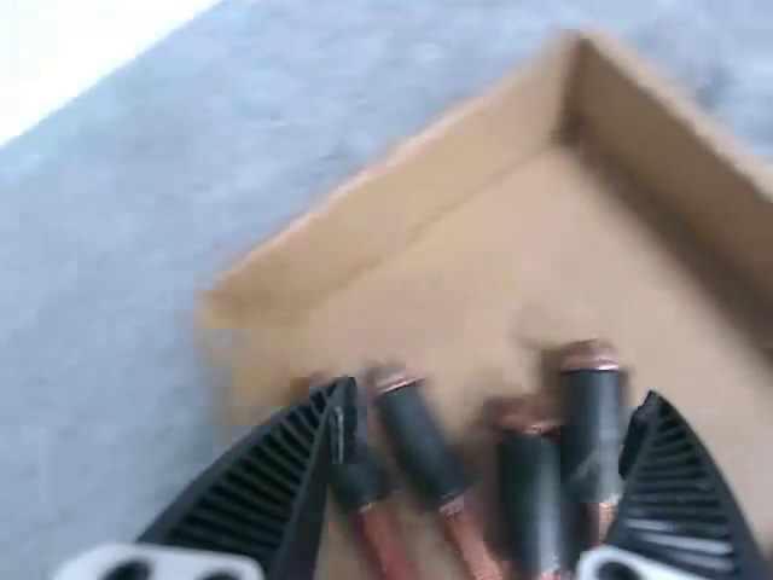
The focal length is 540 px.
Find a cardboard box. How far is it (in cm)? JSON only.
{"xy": [575, 204], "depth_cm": 18.7}
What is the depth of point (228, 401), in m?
0.160
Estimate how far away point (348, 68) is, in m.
0.245
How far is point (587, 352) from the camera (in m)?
0.157
